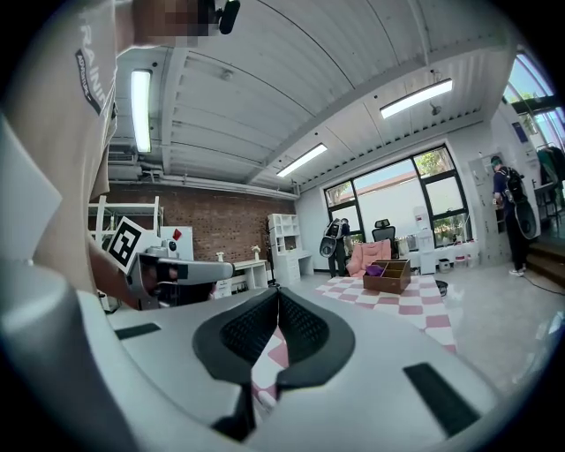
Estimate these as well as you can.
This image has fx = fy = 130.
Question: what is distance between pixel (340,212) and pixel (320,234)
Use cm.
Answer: Approx. 92.1cm.

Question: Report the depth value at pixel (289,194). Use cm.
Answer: Approx. 409.0cm.

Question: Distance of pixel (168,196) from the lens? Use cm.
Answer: Approx. 235.7cm.

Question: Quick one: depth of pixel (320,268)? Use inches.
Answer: Approx. 154.4in.

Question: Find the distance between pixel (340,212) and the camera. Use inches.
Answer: Approx. 151.3in.

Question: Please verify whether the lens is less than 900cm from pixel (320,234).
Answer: Yes.

